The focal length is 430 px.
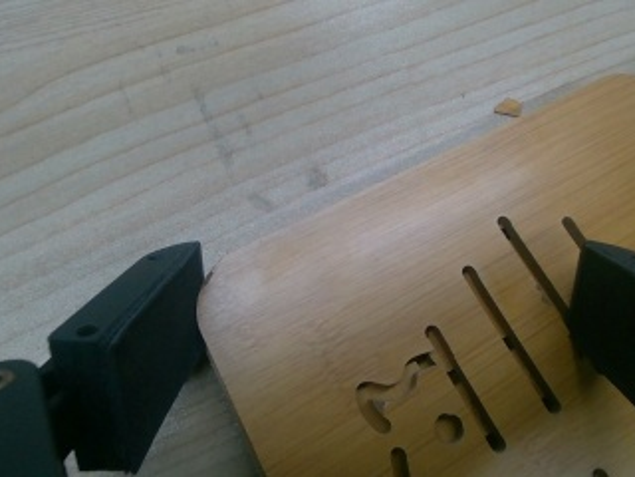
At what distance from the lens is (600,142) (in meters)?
0.099

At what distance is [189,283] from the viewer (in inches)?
3.21

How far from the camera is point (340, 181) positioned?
11.8 centimetres

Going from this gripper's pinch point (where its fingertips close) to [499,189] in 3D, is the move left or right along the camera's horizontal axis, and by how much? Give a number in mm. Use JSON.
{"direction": "right", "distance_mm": 24}

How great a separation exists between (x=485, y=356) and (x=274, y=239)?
4.8cm

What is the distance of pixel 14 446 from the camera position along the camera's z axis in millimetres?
49

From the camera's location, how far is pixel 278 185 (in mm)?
117

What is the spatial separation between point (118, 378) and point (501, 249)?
74 millimetres

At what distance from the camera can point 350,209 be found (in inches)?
3.60

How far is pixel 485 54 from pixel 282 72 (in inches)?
2.57

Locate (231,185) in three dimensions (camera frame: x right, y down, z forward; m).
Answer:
(-0.023, -0.014, 0.117)

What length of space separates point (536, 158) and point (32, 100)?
133 millimetres

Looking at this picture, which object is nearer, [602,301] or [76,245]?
[602,301]

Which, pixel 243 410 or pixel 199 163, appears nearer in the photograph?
pixel 243 410

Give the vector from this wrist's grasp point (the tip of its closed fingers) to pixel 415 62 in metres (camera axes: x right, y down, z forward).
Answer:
(0.015, -0.062, 0.020)

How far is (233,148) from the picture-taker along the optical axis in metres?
0.120

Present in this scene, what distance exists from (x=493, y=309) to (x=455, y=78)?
0.260 feet

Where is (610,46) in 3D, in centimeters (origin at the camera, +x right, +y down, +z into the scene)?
(9.9, -6.5, 13.9)

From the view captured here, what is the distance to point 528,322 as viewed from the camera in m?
0.084

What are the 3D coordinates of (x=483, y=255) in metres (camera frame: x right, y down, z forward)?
(0.035, 0.004, 0.088)

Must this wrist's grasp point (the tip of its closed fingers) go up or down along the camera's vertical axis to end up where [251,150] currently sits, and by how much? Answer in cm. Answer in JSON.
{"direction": "up", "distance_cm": 3.2}

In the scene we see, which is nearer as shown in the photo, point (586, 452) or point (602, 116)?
point (586, 452)

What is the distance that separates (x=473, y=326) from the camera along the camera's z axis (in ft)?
0.274

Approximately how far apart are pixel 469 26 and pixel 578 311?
10.2cm

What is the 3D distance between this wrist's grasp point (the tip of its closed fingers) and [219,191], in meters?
0.047
